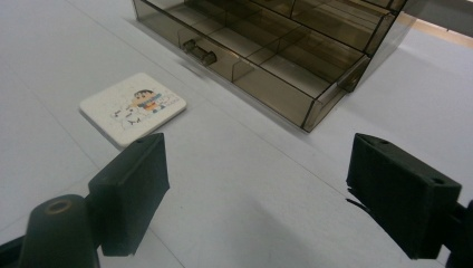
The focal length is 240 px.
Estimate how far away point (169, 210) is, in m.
0.135
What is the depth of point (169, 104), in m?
0.180
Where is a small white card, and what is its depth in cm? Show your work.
Pixel: (128, 108)
Edges: (99, 126), (165, 88)
Size in the image = √((165 − 99)² + (126 − 88)²) = 76 px
Actual size ≈ 5.5 cm
Distance from the camera = focal length × actual size ÷ size in the image = 240 × 5.5 ÷ 76 = 17.4 cm
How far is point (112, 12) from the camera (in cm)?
27.8
